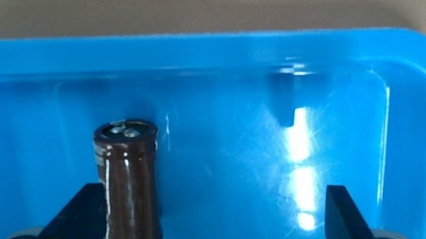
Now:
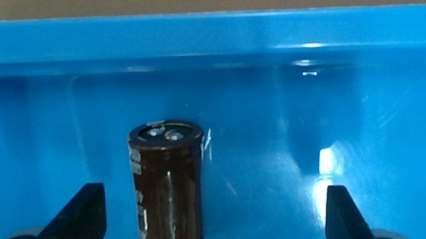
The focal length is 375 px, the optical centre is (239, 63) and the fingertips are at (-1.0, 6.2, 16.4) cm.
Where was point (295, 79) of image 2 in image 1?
[240, 84]
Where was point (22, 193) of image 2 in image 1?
[4, 179]
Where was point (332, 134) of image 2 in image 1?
[272, 128]
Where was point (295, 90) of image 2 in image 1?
[240, 93]
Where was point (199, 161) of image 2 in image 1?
[153, 154]
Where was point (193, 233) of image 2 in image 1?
[149, 213]
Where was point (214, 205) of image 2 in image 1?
[169, 189]
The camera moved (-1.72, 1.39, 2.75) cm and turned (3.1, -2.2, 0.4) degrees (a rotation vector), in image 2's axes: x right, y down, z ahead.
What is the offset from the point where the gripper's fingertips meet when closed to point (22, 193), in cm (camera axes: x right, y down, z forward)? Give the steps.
Same point in image 1: (4, 179)
Lens distortion: small
Without the rotation = (4, 179) rotated by (-3.1, 2.2, -0.4) degrees = (20, 200)
Shift in y = 200 - 193 = 7 px, too small to triangulate
Depth ≈ 16.9 cm
Right of the camera = (x - centre x) * depth / focal length = (22 - 239) * 16.9 / 375 = -9.8 cm
Down from the camera = (y - centre y) * depth / focal length = (193 - 63) * 16.9 / 375 = 5.9 cm
Offset = (right, down, depth) - fingertips = (-9.8, 5.9, 16.9) - (-1.0, 6.2, 16.4) = (-8.8, -0.3, 0.5) cm
Between the fingers? no
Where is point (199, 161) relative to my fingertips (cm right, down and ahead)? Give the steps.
Same point in image 1: (153, 154)
Lens distortion: small
Without the rotation = (153, 154) rotated by (-3.1, 2.2, -0.4) degrees = (168, 176)
Shift in x = 168 - 199 = -31 px
Pixels from centre = 168 - 239 = -71 px
Depth = (focal length * move right - pixels from centre * move ahead) / shift = (375 * (-1.72) - (-71) * 2.75) / (-31) = (-645 - (-195.25)) / (-31) = -449.75 / (-31) = 14.5 cm
Right of the camera = (x - centre x) * depth / focal length = (199 - 239) * 14.5 / 375 = -1.5 cm
Down from the camera = (y - centre y) * depth / focal length = (161 - 63) * 14.5 / 375 = 3.8 cm
Offset = (right, down, depth) - fingertips = (-1.5, 3.8, 14.5) - (-1.0, 6.2, 16.4) = (-0.5, -2.4, -1.9) cm
Between the fingers? no
